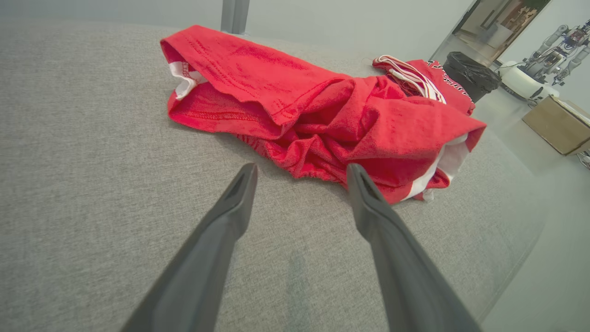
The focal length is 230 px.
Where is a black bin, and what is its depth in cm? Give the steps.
Location: (478, 80)
Edge pixels: (451, 52), (489, 92)
Span in pixels = √((489 - 451)² + (92 - 52)²) = 55 px
True span ≈ 25.9 cm
Depth = focal length × true span / span in pixels = 230 × 25.9 / 55 = 108.3 cm
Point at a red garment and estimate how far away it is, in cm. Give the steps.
Location: (322, 119)
Edge pixels: (172, 95), (476, 143)
Span in pixels = √((476 - 172)² + (143 - 95)²) = 308 px
True span ≈ 25.9 cm
Depth = focal length × true span / span in pixels = 230 × 25.9 / 308 = 19.3 cm
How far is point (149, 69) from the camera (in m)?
0.223
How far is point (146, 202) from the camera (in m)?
0.145
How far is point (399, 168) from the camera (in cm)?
18.7
